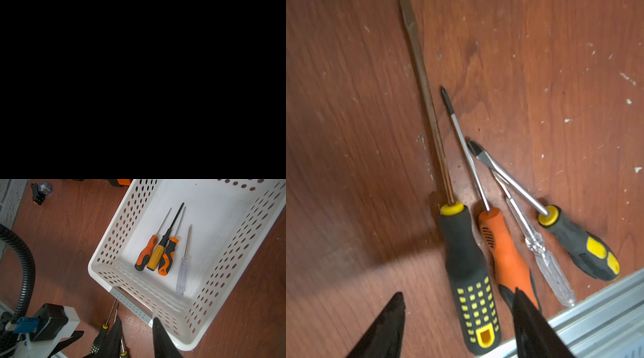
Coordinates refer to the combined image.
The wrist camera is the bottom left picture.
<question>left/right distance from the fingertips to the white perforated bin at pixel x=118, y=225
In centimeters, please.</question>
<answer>3.8 cm left.</answer>
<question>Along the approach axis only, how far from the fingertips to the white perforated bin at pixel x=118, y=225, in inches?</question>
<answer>I'd say 6.1 in.</answer>
